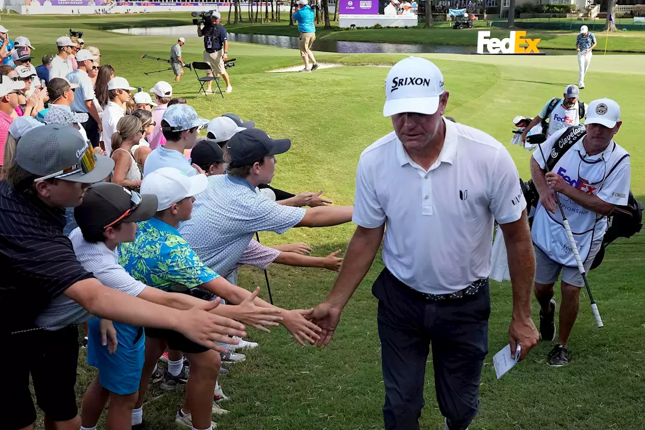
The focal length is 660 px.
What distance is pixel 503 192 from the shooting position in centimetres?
363

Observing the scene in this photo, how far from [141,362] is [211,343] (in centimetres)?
115

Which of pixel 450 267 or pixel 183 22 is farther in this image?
pixel 183 22

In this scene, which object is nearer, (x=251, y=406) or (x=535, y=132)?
(x=251, y=406)

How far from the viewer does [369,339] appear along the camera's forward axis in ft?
20.4

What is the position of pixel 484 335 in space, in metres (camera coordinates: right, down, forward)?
(0.98, 0.73, 3.96)

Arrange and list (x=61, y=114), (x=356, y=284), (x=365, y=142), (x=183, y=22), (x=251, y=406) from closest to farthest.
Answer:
1. (x=356, y=284)
2. (x=251, y=406)
3. (x=61, y=114)
4. (x=365, y=142)
5. (x=183, y=22)

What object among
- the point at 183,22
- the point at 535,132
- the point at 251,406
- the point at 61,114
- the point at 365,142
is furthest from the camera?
the point at 183,22

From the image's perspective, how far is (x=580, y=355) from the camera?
230 inches

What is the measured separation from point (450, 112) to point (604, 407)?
13.5 m

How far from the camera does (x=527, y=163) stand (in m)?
14.0

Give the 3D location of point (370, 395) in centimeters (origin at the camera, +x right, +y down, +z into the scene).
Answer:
(38, 142, 516)

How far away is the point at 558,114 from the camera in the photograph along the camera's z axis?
1162 centimetres

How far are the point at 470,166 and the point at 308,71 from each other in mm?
18008

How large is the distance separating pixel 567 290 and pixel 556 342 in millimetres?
538

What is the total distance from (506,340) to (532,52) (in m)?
36.7

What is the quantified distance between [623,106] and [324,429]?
59.0 ft

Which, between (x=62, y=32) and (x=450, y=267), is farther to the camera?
(x=62, y=32)

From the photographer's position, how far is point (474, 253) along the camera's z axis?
375 centimetres

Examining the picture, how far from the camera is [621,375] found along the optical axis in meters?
5.39

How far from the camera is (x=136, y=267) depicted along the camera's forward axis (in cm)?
403

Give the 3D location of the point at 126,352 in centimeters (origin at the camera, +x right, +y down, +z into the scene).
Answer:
(-121, 85, 405)

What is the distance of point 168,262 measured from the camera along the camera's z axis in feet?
12.7
